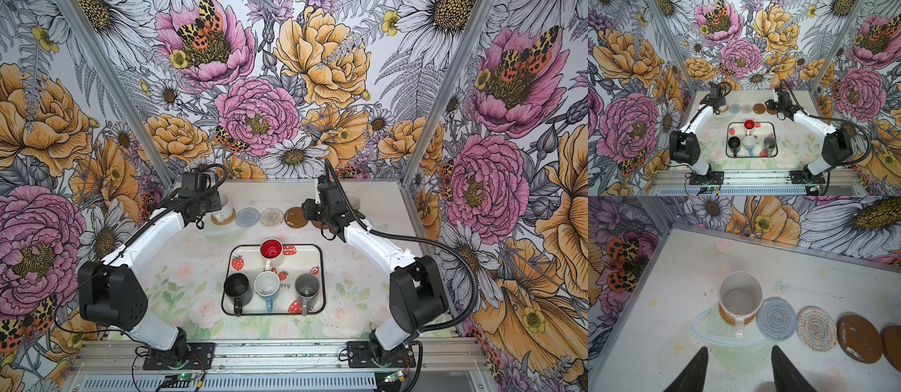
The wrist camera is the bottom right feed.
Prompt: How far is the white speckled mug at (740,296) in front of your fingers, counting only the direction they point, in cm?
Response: 20.2 cm

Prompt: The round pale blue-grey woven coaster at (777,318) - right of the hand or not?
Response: Yep

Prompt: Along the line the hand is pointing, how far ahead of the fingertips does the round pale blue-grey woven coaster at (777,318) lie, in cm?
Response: 16.8 cm

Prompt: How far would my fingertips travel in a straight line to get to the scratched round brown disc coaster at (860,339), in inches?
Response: 14.4 in

